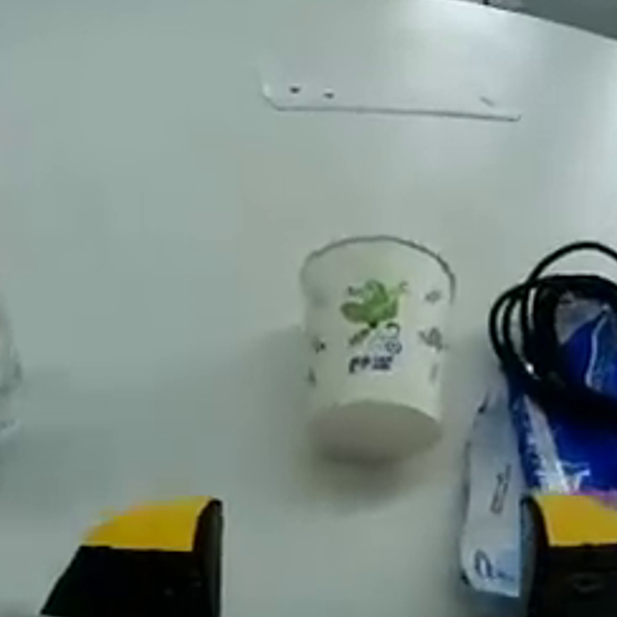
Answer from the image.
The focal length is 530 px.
I'm curious how long the paper cup is. Roughly is fine. Use a full sentence. Answer: At its longest, the paper cup measures roughly 97 mm.
To pick up the paper cup, how wide is it across? Roughly is fine. Use a full sentence. Answer: Edge to edge, the paper cup spans 52 mm.
For this image, determine the depth of the paper cup. Roughly is fine. Use a full sentence. Answer: In camera coordinates, the paper cup has a depth of 217 mm.
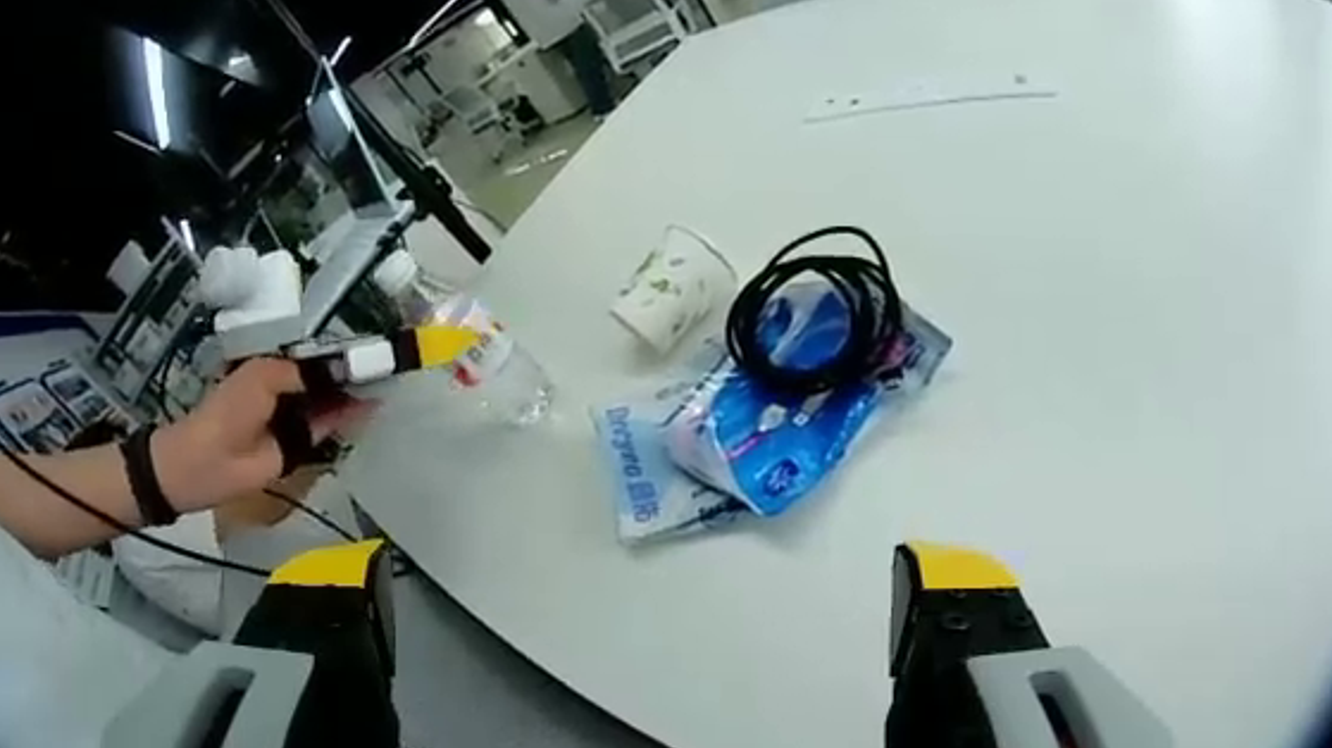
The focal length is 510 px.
To pick up the cup, how wide is it across? Roughly is fine. Use a full sentence. Answer: Edge to edge, the cup spans 83 mm.
For this image, determine the depth of the bottle. Roughly is fine. Use a full sentence. Answer: In camera coordinates, the bottle has a depth of 382 mm.
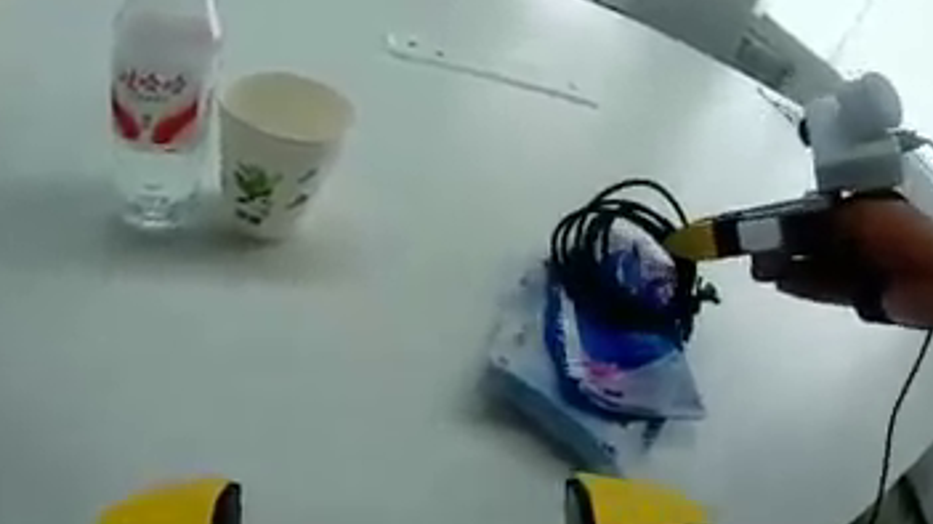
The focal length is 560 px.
For this image, determine the depth of the bottle. Roughly is fine. Use a full sentence. Answer: In camera coordinates, the bottle has a depth of 220 mm.
